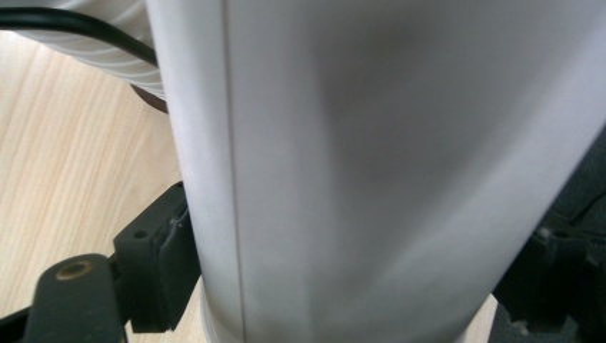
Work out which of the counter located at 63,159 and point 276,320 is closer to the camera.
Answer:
Point 276,320.
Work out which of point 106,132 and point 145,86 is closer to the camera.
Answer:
Point 145,86.
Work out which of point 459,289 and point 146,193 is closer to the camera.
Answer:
Point 459,289.
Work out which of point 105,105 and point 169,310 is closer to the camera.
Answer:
Point 169,310.
